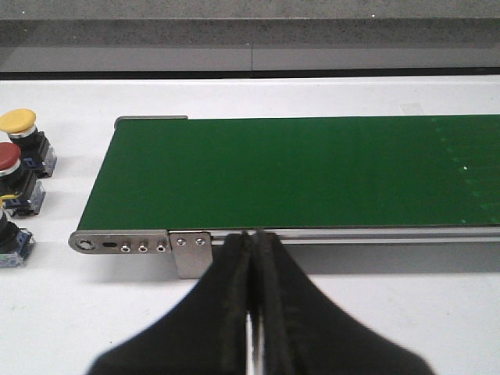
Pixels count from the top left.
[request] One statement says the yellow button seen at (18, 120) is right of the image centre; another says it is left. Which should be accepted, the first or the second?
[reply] the second
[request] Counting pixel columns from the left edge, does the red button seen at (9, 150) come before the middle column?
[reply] yes
